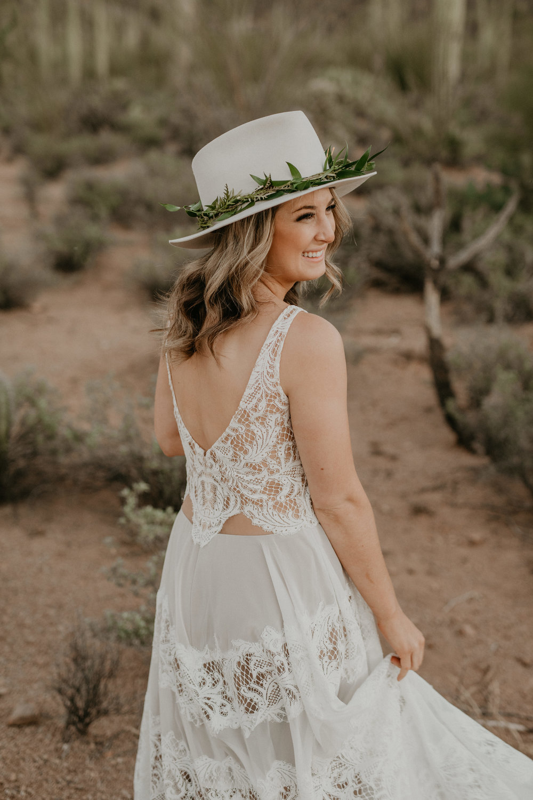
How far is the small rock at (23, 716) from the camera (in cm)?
238.5
